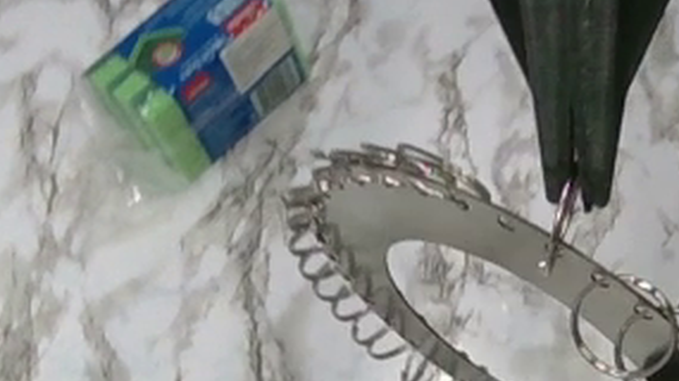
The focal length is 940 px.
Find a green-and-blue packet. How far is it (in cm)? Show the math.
Position in the image: (194, 70)
Opposite edges: (129, 133), (280, 5)
Size in the image = √((280 - 129)² + (133 - 5)²) = 198 px
Actual size ≈ 12.6 cm
Depth = focal length × actual size / size in the image = 940 × 12.6 / 198 = 59.8 cm
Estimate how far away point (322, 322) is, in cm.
57.4
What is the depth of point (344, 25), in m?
0.675
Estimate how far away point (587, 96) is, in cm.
16.7
